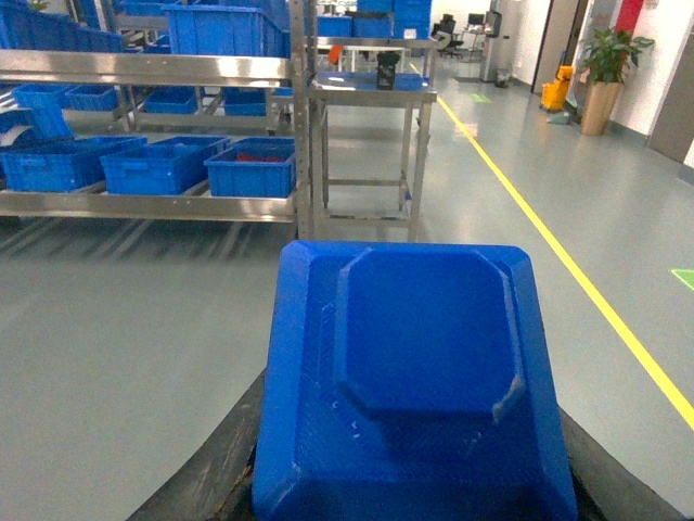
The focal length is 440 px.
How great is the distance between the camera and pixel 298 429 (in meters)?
0.062

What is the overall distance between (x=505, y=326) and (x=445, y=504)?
1.07 inches

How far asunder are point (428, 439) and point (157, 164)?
6.633ft

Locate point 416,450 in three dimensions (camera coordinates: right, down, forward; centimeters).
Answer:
(0.9, 2.6, 6.3)

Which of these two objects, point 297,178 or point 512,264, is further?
point 297,178

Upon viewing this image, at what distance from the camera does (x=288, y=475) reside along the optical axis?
0.059 meters

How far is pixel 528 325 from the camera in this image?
2.78 inches

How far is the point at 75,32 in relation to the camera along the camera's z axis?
1907 mm

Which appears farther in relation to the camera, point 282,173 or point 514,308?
point 282,173

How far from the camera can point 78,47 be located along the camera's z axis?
1.933 meters

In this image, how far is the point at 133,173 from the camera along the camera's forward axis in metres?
1.855

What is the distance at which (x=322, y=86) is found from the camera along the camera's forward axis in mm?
1865

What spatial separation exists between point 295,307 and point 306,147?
1878mm

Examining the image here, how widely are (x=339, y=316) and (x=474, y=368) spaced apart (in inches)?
0.80

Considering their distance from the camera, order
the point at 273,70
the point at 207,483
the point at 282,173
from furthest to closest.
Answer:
the point at 282,173 > the point at 273,70 > the point at 207,483

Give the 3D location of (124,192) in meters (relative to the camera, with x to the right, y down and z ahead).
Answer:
(-1.009, -0.345, 1.895)

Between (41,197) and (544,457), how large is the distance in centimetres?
226.1

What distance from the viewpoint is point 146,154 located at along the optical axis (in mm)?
2181

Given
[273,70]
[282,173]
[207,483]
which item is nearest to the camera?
[207,483]

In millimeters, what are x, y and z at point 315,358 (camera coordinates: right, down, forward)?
(-6, 13, 66)

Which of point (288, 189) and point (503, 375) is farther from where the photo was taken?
point (288, 189)

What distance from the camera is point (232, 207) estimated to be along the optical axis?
1.863 metres

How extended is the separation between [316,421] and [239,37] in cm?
175.8
